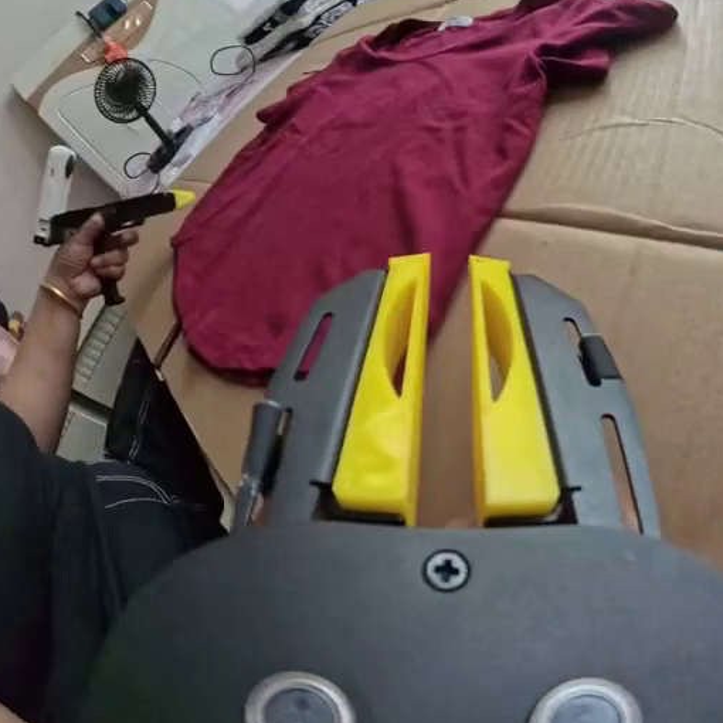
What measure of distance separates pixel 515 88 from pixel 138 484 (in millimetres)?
548

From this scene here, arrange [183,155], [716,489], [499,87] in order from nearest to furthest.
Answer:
[716,489]
[499,87]
[183,155]

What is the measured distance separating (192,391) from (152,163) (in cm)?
95.1

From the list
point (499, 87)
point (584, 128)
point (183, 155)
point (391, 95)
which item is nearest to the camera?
point (584, 128)

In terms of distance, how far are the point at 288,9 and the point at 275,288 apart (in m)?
1.029

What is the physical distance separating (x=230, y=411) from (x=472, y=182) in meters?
0.261

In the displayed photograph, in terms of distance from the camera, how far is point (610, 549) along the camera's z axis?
0.046 meters

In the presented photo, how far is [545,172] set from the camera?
0.743 ft

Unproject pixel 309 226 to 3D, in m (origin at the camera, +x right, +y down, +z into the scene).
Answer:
(-0.051, -0.124, 0.357)

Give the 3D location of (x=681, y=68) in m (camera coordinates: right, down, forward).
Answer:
(0.243, -0.216, 0.177)

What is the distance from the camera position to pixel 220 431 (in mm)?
324

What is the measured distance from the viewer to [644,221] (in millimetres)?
172

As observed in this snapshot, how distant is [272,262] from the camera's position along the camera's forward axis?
369 millimetres

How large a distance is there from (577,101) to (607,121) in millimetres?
40

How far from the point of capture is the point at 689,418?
13.3 centimetres

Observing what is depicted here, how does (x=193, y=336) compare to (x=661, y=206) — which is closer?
(x=661, y=206)

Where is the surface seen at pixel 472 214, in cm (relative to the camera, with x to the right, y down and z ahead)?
(7.3, -9.6, 24.1)

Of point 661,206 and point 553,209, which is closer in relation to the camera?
point 661,206

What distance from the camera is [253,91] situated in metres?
0.878

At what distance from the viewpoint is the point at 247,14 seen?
3.770 ft

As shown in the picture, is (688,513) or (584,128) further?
(584,128)

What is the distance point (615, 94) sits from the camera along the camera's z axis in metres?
0.210

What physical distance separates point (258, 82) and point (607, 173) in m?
1.040
